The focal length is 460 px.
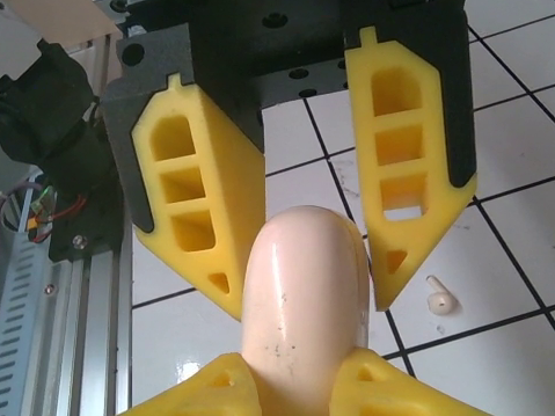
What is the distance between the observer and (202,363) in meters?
0.34

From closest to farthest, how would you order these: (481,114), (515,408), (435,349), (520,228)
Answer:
(515,408) < (435,349) < (520,228) < (481,114)

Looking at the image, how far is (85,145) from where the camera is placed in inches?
16.98

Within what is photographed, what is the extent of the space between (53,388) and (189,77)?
0.34 meters

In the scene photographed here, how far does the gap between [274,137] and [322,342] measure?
0.40m

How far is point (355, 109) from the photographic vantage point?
10.2 centimetres

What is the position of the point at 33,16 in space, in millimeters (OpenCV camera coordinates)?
(-349, -273, 656)

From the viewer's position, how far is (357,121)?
0.10 m

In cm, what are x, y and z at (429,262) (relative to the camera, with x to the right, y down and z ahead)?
(11.6, 4.1, 34.6)

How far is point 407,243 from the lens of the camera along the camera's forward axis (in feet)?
0.34

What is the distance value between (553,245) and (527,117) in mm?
137

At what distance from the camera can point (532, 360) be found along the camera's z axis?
0.29m

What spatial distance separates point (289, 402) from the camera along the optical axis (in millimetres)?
82

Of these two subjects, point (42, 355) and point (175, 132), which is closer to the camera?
point (175, 132)

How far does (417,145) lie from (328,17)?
4.6 cm

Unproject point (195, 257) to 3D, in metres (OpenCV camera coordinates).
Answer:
(-0.021, 0.013, 0.116)

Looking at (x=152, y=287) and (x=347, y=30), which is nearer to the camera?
(x=347, y=30)

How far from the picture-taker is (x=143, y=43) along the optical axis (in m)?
0.11

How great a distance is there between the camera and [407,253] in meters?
0.10

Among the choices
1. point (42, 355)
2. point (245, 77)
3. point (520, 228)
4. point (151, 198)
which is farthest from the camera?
point (42, 355)

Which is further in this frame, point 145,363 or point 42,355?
point 42,355

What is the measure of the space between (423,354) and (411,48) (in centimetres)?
25.6

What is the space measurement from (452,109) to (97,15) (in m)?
0.70
